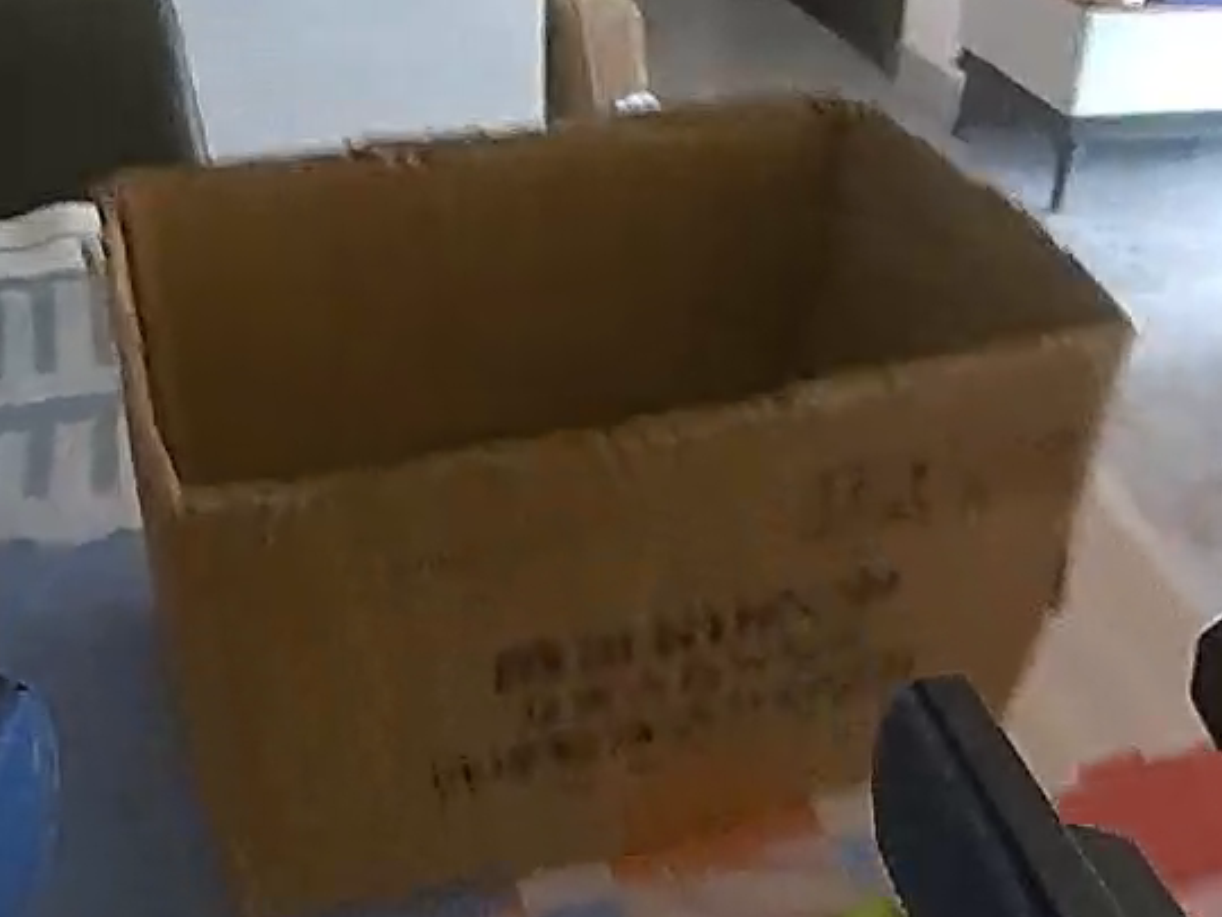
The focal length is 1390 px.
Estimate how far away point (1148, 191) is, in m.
2.378
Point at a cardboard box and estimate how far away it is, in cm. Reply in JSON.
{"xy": [573, 476], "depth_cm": 27.3}
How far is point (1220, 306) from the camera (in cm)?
202.7
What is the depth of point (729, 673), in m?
0.322
